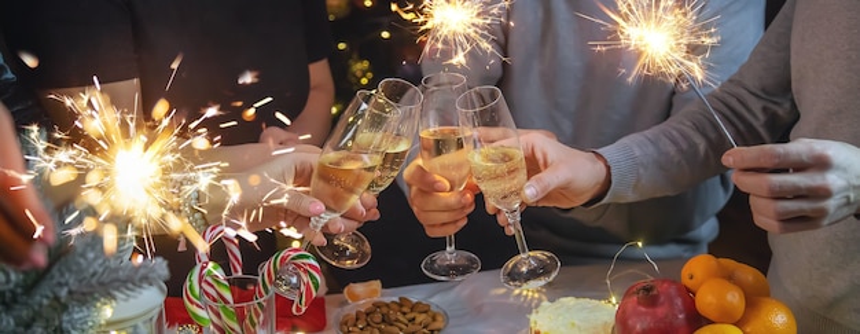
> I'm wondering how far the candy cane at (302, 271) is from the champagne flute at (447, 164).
Around 0.24 m
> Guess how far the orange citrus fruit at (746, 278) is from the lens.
Around 1.19 m
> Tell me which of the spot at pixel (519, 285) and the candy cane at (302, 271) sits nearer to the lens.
The candy cane at (302, 271)
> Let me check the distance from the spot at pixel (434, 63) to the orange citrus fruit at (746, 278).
Around 0.54 m
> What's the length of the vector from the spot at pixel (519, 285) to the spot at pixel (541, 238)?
Around 0.29 m
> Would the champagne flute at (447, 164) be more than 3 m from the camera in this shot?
No
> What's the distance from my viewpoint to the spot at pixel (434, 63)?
Around 1.58 m
